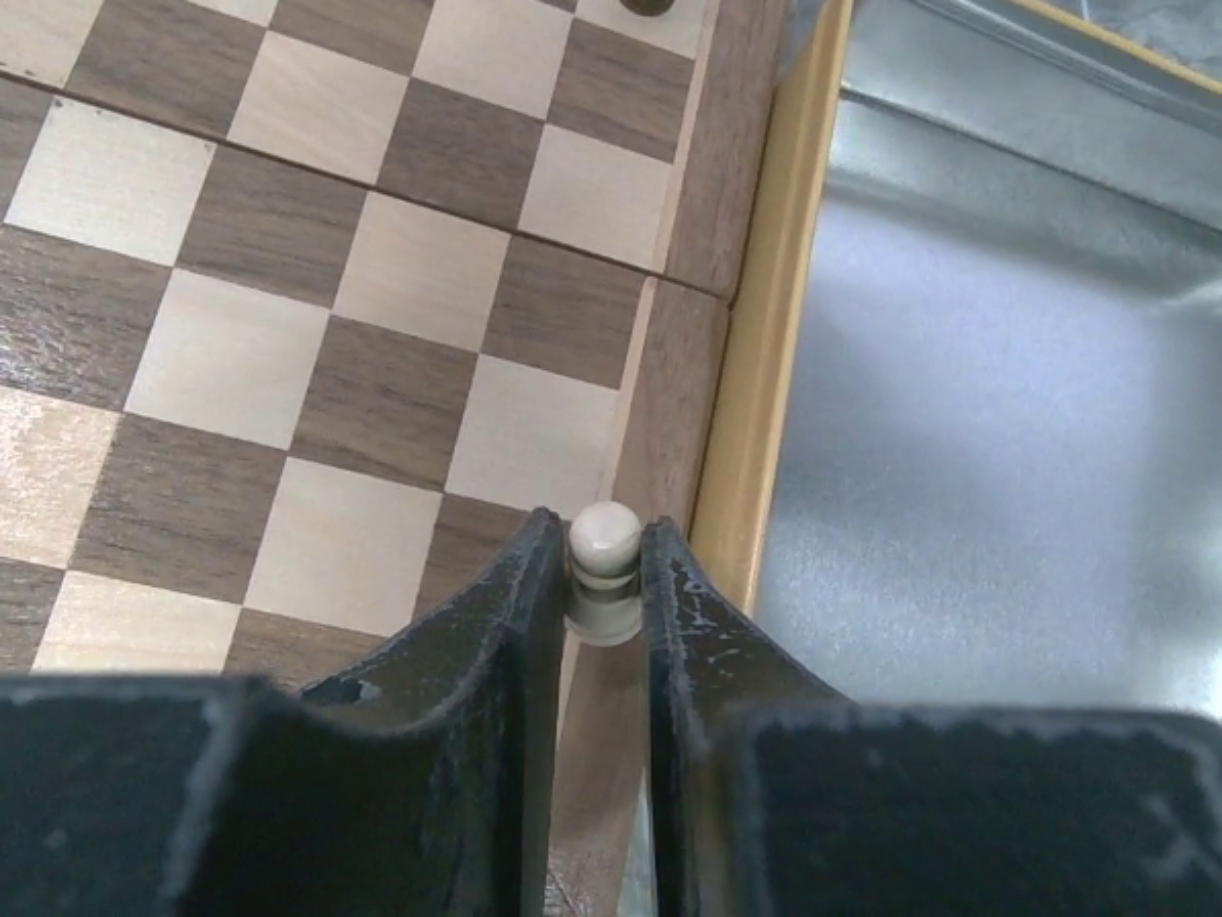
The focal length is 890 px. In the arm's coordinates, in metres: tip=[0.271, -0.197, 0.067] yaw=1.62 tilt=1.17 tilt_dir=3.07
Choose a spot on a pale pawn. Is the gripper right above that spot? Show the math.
Pale pawn: at (604, 541)
Spot straight below the gripper: (608, 535)
Offset right in the image: about -0.005 m
Offset up in the image: about -0.003 m
Image right, in the arm's axes = (cos(yaw), sin(yaw)) = (cos(1.62), sin(1.62)) = (-0.049, 0.999)
Image up, in the arm's axes = (-sin(yaw), cos(yaw)) = (-0.999, -0.049)
Move = offset right * image right + offset up * image up = -0.005 * (-0.049, 0.999) + (-0.003) * (-0.999, -0.049) = (0.003, -0.005) m
New position = tip + move = (0.271, -0.197) + (0.003, -0.005) = (0.274, -0.202) m
Distance to move = sqrt(0.003^2 + (-0.005)^2) = 0.006 m
Lined up (within 0.02 m)? 0.006 < 0.02, so yes
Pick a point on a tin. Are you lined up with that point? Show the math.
Tin: at (764, 375)
Spot straight below the gripper: (608, 535)
Offset right in the image: about 0.032 m
Offset up in the image: about 0.034 m
Image right, in the arm's axes = (cos(yaw), sin(yaw)) = (cos(1.62), sin(1.62)) = (-0.049, 0.999)
Image up, in the arm's axes = (-sin(yaw), cos(yaw)) = (-0.999, -0.049)
Move = offset right * image right + offset up * image up = 0.032 * (-0.049, 0.999) + 0.034 * (-0.999, -0.049) = (-0.036, 0.030) m
New position = tip + move = (0.271, -0.197) + (-0.036, 0.030) = (0.235, -0.167) m
Distance to move = sqrt((-0.036)^2 + 0.030^2) = 0.047 m
Lined up (within 0.02 m)? 0.047 >= 0.02, so no
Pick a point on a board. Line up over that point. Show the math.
Board: at (189, 326)
Spot straight below the gripper: (608, 535)
Offset right in the image: about -0.077 m
Offset up in the image: about 0.041 m
Image right, in the arm's axes = (cos(yaw), sin(yaw)) = (cos(1.62), sin(1.62)) = (-0.049, 0.999)
Image up, in the arm's axes = (-sin(yaw), cos(yaw)) = (-0.999, -0.049)
Move = offset right * image right + offset up * image up = -0.077 * (-0.049, 0.999) + 0.041 * (-0.999, -0.049) = (-0.037, -0.079) m
New position = tip + move = (0.271, -0.197) + (-0.037, -0.079) = (0.234, -0.276) m
Distance to move = sqrt((-0.037)^2 + (-0.079)^2) = 0.087 m
Lined up before the move (within 0.02 m)? 0.087 >= 0.02, so no
